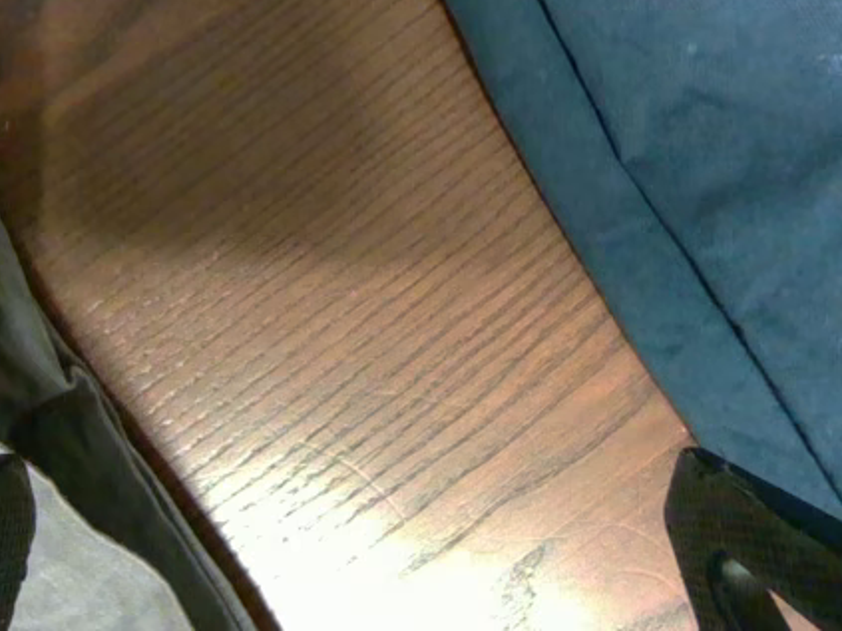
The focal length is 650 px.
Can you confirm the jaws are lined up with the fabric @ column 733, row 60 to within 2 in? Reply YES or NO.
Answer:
NO.
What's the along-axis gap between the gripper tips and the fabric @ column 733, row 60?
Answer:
119 mm in the pointing direction.
